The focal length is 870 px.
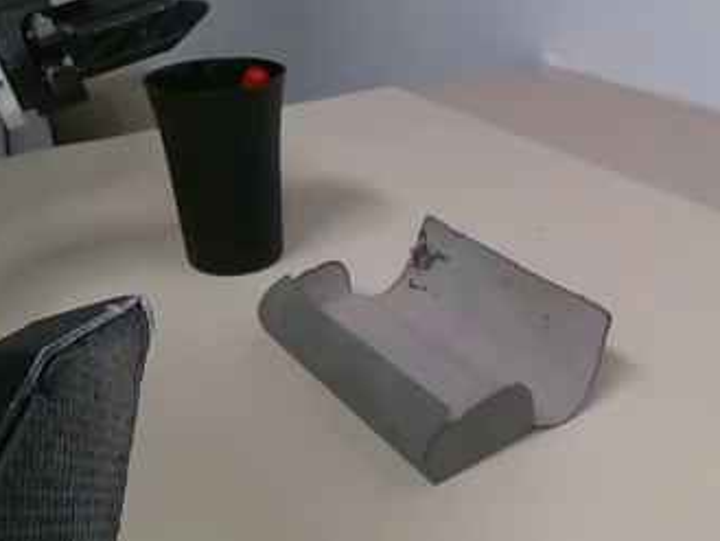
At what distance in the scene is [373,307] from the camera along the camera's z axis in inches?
18.32

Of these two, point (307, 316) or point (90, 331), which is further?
point (307, 316)

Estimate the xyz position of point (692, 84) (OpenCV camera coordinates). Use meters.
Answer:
(0.312, -0.174, 0.799)

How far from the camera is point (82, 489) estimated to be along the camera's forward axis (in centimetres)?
7.8

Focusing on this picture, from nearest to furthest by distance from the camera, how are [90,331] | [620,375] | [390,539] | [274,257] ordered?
1. [90,331]
2. [390,539]
3. [620,375]
4. [274,257]

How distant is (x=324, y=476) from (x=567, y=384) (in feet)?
0.384

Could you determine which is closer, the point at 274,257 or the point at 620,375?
the point at 620,375

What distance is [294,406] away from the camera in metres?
0.389

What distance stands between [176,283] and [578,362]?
24.0 cm

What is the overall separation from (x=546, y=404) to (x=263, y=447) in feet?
0.409

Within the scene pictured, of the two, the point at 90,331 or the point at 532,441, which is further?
the point at 532,441

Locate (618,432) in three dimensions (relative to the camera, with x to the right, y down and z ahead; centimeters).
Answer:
(11.0, 6.8, 36.2)

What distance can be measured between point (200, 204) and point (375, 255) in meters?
0.109

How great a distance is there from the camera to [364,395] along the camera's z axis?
0.366 m

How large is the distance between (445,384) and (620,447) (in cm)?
8.3

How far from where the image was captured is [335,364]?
0.382 m

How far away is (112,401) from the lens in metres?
0.086

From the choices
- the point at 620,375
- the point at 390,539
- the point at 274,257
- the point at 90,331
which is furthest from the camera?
the point at 274,257

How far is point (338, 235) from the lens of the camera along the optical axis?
55.4cm

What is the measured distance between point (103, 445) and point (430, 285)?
1.270 ft

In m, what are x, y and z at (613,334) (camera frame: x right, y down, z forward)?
(0.129, 0.032, 0.433)

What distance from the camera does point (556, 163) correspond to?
0.669 metres

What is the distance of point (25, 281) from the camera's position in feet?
1.683
